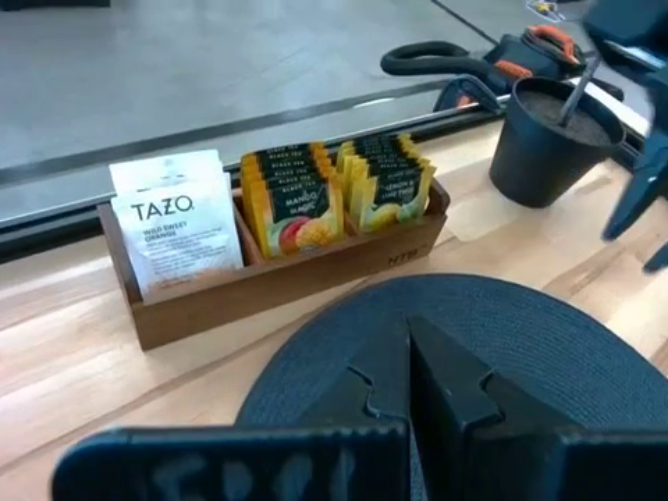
Is the wooden box seen at (283, 285) more than 7.5 inches from where the picture was taken?
(A) No
(B) Yes
(B) Yes

From the camera's viewpoint, is the spot at (354, 404) closer in than the spot at (525, 344)?
(A) No
(B) Yes
(B) Yes

Quick one: depth of the spot at (356, 82)?
(A) 21 inches
(B) 89 inches
(C) 55 inches
(D) 34 inches
(B) 89 inches

